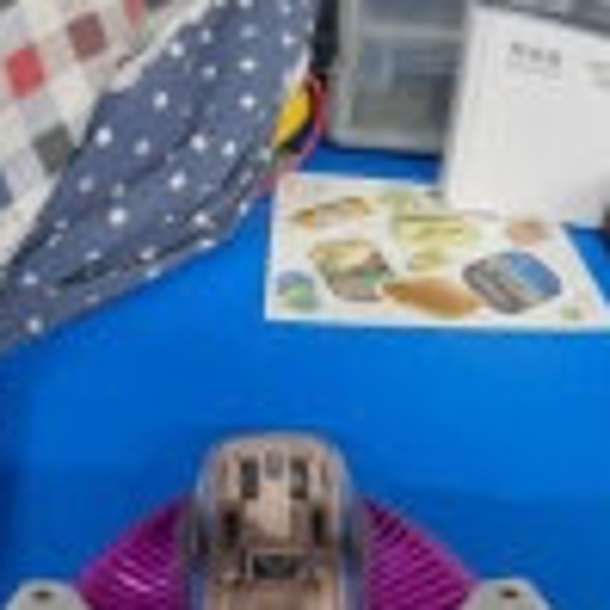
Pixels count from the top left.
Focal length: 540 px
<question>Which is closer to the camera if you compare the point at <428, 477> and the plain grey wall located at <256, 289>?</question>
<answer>The camera can't see the plain grey wall from here.</answer>
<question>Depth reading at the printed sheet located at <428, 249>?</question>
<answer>33.2 cm</answer>
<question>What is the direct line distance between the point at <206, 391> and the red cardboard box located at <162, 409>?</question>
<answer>I can't answer that: there isn't a red cardboard box in the photo.</answer>
